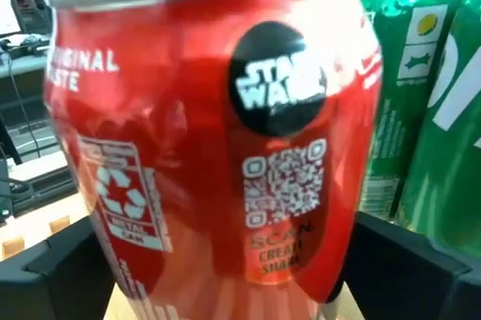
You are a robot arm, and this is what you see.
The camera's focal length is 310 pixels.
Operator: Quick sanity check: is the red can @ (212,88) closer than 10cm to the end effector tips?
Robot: Yes.
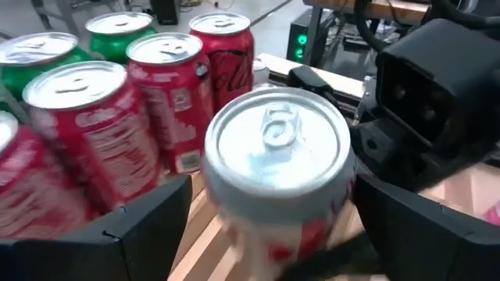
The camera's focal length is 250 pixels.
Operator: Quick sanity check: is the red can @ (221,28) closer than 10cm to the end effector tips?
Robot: No.
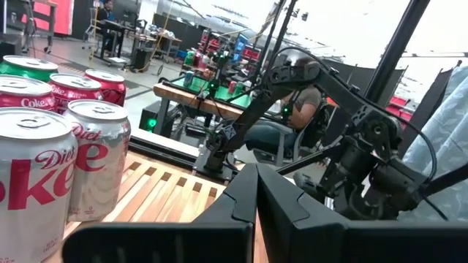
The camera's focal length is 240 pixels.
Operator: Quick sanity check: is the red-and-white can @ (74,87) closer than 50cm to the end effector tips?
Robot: Yes.
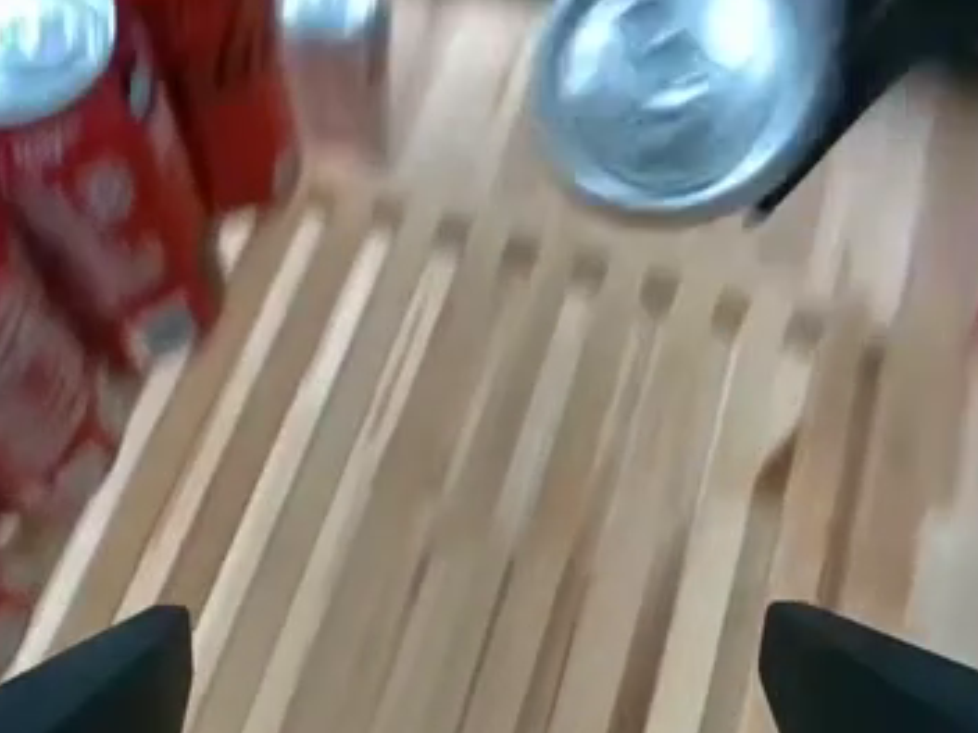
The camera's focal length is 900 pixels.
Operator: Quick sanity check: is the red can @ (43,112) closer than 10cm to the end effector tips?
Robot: No.
